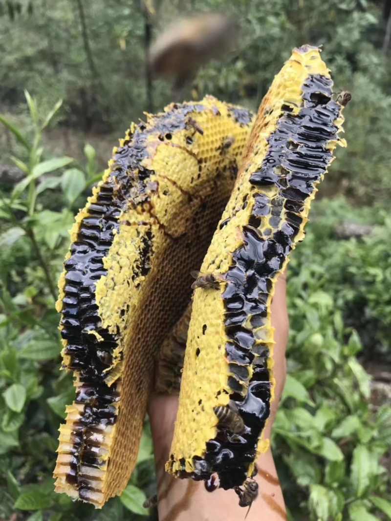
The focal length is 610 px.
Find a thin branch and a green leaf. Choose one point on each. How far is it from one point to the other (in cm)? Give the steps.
Thin branch: at (42, 263), depth ≈ 74.4 cm
Green leaf: at (41, 171), depth ≈ 69.7 cm
Difference in the image plane ≈ 10.7 cm
Depth difference = 74.4 - 69.7 = 4.7 cm
Total distance = √(difference in the image plane² + depth difference²) = √(10.7² + 4.7²) = 11.7 cm
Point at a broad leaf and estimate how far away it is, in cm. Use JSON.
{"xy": [360, 469], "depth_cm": 81.2}
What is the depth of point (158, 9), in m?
1.175
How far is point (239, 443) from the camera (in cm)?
45.9
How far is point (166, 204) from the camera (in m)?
0.586
